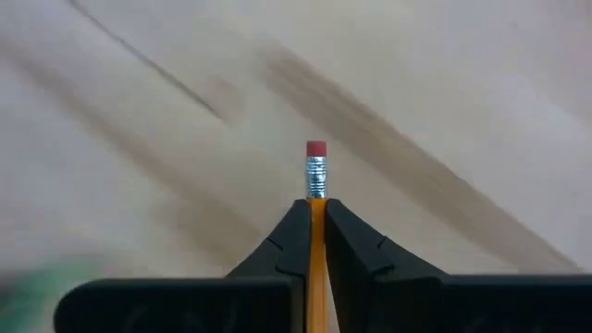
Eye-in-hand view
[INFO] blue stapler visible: No.
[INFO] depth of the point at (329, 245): 93 millimetres.
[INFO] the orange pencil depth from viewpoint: 107 millimetres.
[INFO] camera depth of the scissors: Not in view.
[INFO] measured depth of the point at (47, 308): 177 millimetres.
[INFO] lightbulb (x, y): Not in frame.
